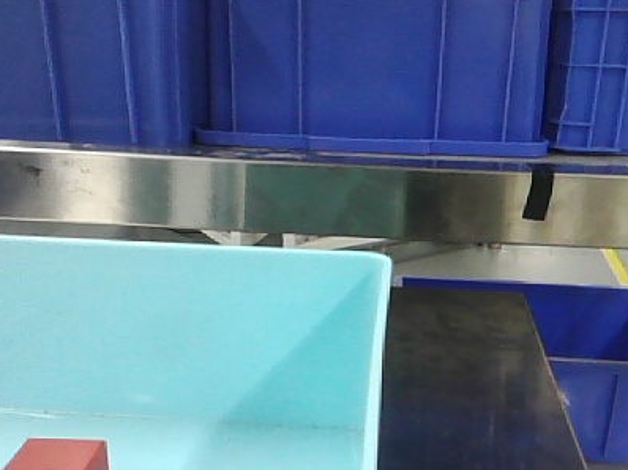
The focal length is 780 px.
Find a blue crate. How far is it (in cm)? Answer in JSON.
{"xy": [414, 62], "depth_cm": 75.6}
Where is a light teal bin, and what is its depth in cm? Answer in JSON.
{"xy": [221, 366], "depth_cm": 41.6}
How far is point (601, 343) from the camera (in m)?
1.418
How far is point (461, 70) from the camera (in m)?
0.759
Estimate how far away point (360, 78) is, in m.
0.762
